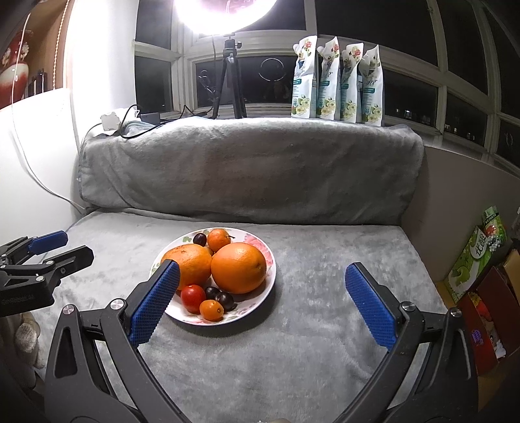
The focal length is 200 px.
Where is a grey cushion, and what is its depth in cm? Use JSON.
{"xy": [250, 169], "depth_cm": 34.8}
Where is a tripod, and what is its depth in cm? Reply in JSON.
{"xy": [235, 81], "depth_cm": 38.3}
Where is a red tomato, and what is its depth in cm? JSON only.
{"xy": [193, 298], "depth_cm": 20.1}
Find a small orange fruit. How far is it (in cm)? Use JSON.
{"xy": [211, 310], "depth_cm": 18.8}
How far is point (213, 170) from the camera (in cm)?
35.0
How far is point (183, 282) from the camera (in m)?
0.219
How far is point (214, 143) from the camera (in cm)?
33.0
